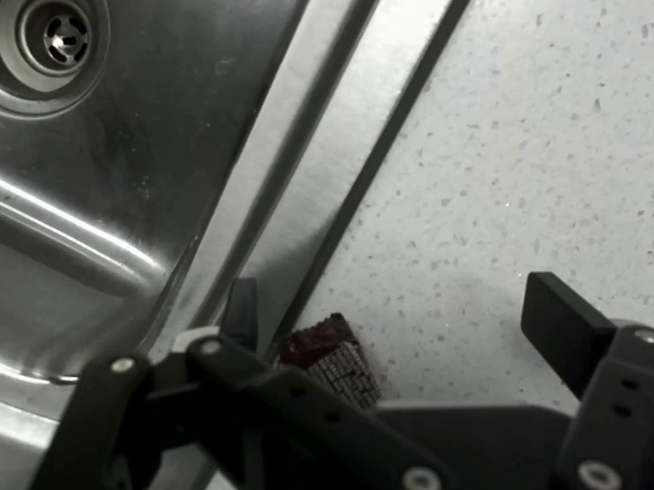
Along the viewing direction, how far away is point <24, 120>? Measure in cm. 31.7 centimeters.
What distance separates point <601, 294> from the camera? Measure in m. 0.200 meters.
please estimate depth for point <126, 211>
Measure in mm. 315 millimeters.
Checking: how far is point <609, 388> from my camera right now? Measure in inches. 3.6 inches.
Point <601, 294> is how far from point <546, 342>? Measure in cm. 6.4 centimeters.
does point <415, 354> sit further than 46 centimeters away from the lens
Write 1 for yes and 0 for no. 0
